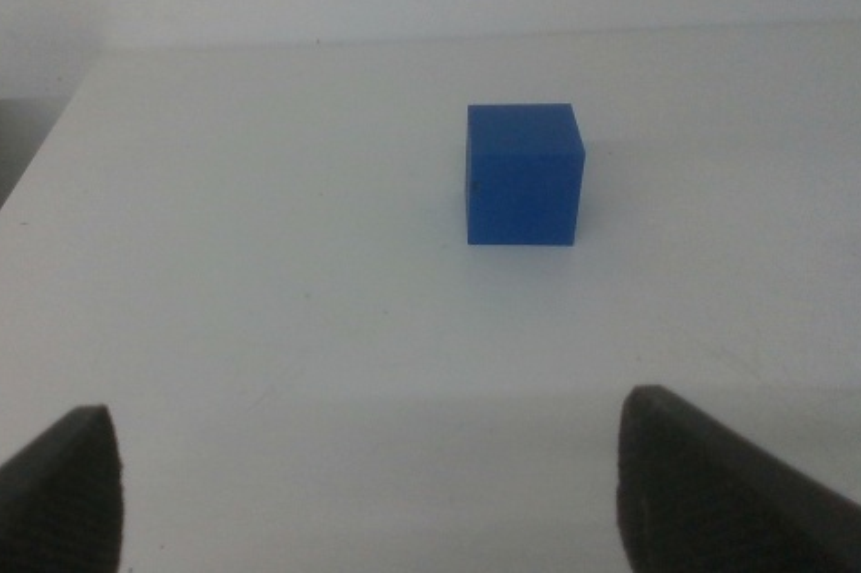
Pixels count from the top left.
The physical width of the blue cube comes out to 0.048 metres.
